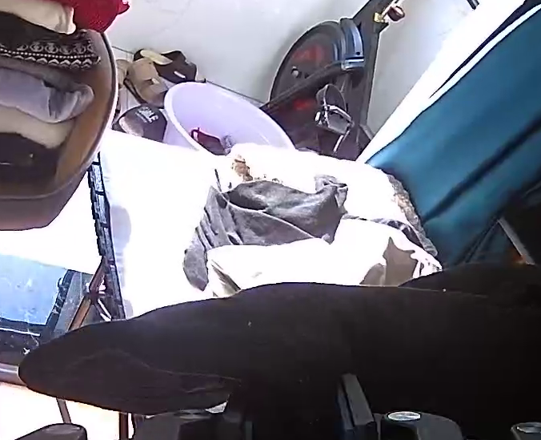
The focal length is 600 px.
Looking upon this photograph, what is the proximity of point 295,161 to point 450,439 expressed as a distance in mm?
825

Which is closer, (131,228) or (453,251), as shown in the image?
(131,228)

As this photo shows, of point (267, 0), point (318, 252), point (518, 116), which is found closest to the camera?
point (318, 252)

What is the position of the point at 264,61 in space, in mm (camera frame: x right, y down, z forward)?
(-28, -646, 2383)

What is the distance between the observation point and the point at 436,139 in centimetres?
95.9

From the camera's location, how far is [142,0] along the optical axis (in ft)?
6.89

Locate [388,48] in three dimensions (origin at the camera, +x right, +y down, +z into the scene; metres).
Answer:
(0.433, -0.639, 2.131)

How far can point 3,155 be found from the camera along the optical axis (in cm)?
73.9

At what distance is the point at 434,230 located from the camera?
39.19 inches

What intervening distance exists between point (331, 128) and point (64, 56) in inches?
37.86

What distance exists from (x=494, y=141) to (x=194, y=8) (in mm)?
1587

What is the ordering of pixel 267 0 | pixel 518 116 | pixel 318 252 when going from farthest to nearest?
pixel 267 0, pixel 518 116, pixel 318 252

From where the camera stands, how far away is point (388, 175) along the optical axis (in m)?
1.05

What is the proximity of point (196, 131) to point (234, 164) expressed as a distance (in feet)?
3.70

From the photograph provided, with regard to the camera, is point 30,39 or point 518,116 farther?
point 518,116

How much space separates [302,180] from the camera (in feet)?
2.84

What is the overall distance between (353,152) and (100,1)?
1.12 metres

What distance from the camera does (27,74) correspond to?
72.4 centimetres

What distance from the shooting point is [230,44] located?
2.30 m

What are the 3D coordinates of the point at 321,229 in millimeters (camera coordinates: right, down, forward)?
(69, 13, 813)

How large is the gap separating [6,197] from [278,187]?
375mm

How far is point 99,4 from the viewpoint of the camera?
743 mm

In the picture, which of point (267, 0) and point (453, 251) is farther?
point (267, 0)
